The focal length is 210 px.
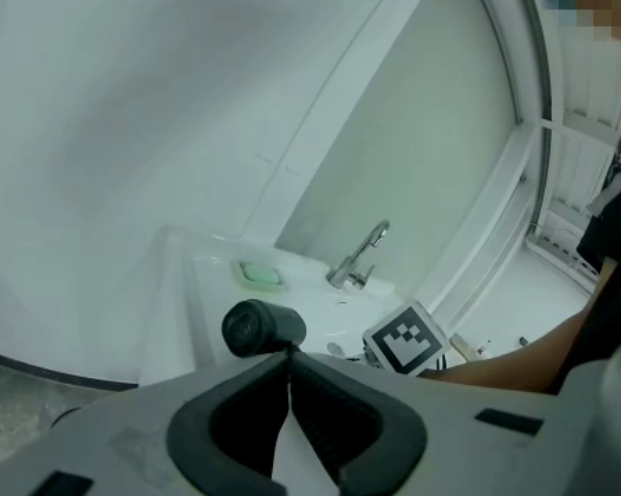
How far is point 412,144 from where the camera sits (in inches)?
31.85

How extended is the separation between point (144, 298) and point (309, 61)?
0.679 meters

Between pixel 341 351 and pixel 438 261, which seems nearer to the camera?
pixel 341 351

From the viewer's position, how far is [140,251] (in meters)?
0.375

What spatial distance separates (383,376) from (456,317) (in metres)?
3.260

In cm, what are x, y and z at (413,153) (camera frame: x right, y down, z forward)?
(45.7, -41.1, 84.0)

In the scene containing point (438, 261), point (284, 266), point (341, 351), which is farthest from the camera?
point (438, 261)

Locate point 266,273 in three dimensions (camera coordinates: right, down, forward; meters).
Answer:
(-0.101, 0.060, 0.475)

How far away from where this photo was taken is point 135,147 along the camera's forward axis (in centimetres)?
27.9

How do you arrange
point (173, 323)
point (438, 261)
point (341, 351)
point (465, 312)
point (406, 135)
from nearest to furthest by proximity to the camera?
1. point (173, 323)
2. point (341, 351)
3. point (406, 135)
4. point (438, 261)
5. point (465, 312)

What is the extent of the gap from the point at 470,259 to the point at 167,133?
2.111 meters

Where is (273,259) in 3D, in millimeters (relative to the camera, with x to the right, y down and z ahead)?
(-95, 31, 539)

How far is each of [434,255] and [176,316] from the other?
1.761 m

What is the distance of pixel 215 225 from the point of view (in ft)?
1.443

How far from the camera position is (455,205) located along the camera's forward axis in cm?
133.7

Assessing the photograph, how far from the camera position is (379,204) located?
0.891m

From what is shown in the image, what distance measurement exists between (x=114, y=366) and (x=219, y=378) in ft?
2.702

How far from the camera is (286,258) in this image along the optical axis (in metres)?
0.574

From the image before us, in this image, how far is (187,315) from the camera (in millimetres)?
253

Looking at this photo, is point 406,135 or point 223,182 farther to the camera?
point 406,135

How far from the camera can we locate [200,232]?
1.390 ft

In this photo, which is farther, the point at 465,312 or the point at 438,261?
the point at 465,312

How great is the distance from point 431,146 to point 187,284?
1108mm
